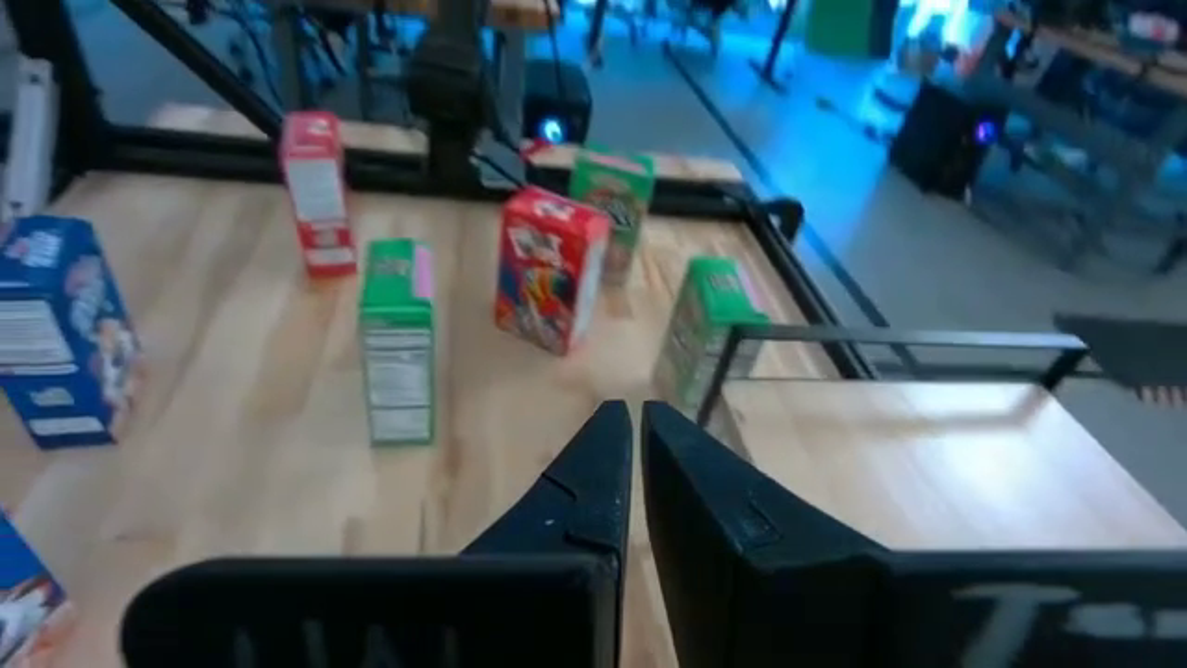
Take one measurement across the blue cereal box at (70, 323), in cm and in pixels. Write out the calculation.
Real span ≈ 13.7 cm
Opposite edges: (70, 219), (70, 446)
Span in pixels = 446 − 219 = 227 px
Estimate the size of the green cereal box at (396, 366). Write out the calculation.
Real span ≈ 13.4 cm
Opposite edges: (394, 239), (398, 442)
Span in pixels = √((398 − 394)² + (442 − 239)²) = 203 px
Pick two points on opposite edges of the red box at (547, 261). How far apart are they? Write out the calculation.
Real span ≈ 12.3 cm
Opposite edges: (533, 341), (560, 197)
Span in pixels = √((560 − 533)² + (341 − 197)²) = 147 px
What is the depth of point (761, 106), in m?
3.965
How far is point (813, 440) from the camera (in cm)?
27.5
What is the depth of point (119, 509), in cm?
34.7
